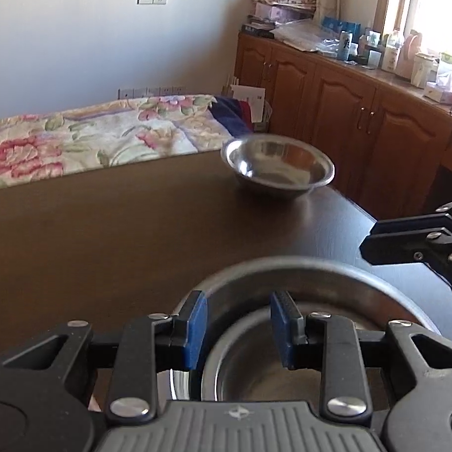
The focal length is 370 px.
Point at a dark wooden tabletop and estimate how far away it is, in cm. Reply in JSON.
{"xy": [16, 266], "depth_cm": 28.1}
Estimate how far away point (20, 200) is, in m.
0.360
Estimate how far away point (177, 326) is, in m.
0.108
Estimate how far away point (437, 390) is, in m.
0.061
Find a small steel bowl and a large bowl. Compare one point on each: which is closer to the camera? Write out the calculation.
Small steel bowl: pixel (277, 165), depth ≈ 47.1 cm
Large bowl: pixel (316, 272), depth ≈ 21.6 cm
Comparison: 21.6 < 47.1
Closer: large bowl
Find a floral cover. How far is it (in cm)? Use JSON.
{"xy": [6, 149], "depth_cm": 99.0}
